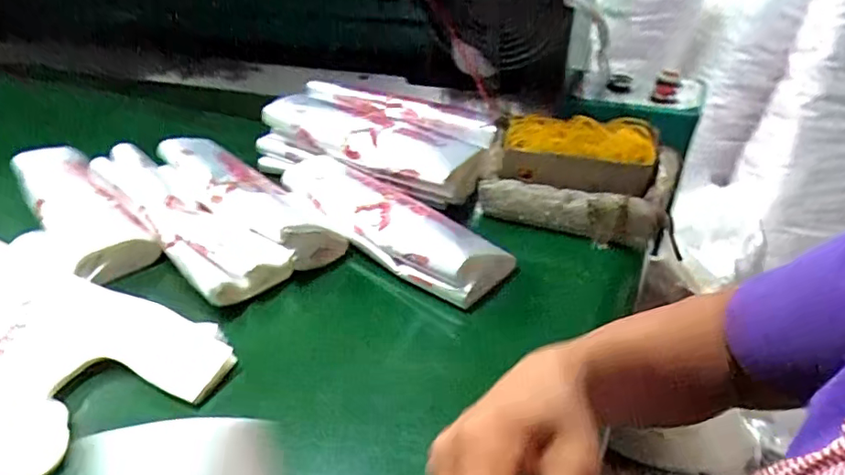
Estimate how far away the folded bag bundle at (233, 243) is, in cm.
64.3
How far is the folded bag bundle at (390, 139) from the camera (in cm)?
75.1
